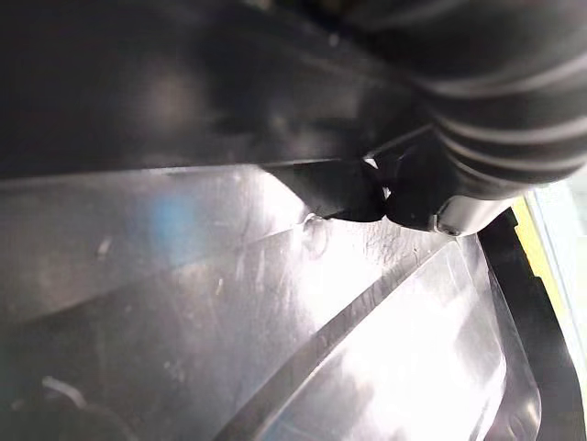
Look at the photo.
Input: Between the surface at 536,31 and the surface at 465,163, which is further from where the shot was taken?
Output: the surface at 465,163
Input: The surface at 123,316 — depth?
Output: 2.4 inches
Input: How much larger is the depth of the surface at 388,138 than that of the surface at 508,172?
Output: 0.9 inches
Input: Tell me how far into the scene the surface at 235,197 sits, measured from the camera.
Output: 3.3 inches
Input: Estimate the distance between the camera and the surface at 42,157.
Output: 2.0 inches
